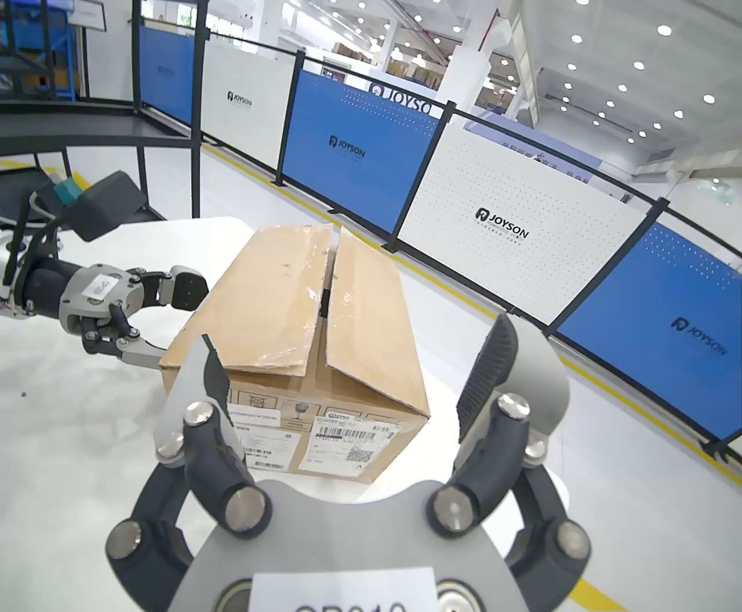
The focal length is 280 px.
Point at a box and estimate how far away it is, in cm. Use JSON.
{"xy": [308, 325], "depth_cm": 27.2}
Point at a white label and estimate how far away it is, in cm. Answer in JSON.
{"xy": [344, 445], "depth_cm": 29.6}
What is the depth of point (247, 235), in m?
0.712
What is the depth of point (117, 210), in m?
0.229
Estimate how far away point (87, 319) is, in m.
0.247
